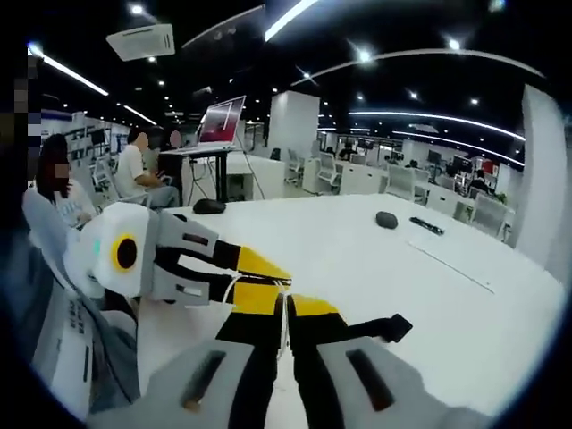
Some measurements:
> how far away is point [431, 144] from the camera in this shot
(a) 234.0 inches
(b) 149.9 inches
(c) 96.0 inches
(d) 365.5 inches
(b)
> Which object lies further away from the lens, point [367, 91] or point [152, 275]?
(a) point [152, 275]
(b) point [367, 91]
(b)
> Tell me the distance from the viewpoint to point [315, 89].
(a) 310.6 inches
(b) 157.1 inches
(b)
> Which object, point [296, 248] or point [188, 326], has more distance to the camera?
(a) point [188, 326]
(b) point [296, 248]
(b)
> Quick one: depth of point [199, 242]?
(a) 9.7 inches
(b) 5.7 inches
(b)
